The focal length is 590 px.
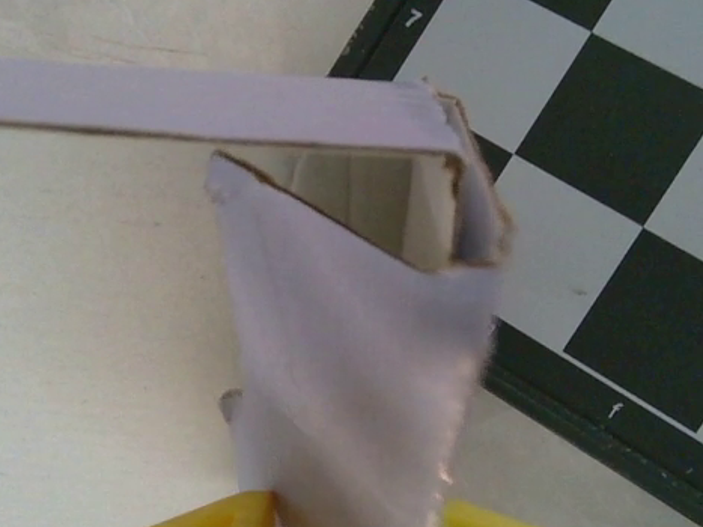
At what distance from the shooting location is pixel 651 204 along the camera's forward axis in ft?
0.533

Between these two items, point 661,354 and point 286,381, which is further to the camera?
point 661,354

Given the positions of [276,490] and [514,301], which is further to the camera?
[514,301]

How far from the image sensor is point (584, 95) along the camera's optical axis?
168mm

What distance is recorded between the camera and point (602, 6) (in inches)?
6.68

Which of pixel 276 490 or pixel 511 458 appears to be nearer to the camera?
pixel 276 490

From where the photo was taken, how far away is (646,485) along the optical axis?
15.4 centimetres

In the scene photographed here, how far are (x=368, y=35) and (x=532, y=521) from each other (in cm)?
16.4

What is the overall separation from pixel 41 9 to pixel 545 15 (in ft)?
0.644

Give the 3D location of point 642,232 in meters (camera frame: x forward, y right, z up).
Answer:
(0.162, 0.078, 0.008)

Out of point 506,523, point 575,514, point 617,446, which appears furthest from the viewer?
point 575,514

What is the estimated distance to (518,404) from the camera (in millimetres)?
162

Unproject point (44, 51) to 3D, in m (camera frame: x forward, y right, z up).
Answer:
(0.239, -0.124, 0.086)

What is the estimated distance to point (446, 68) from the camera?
0.174 metres

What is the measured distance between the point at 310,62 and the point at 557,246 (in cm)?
11.6

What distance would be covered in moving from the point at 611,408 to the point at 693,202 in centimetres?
5.9

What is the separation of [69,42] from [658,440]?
0.250m

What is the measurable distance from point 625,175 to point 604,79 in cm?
2.7

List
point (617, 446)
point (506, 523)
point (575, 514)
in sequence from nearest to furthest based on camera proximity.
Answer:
point (506, 523) < point (617, 446) < point (575, 514)

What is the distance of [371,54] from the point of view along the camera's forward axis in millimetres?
177

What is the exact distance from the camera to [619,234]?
163 mm

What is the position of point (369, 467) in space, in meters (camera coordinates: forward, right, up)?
(0.067, 0.002, -0.023)

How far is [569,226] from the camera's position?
164 mm
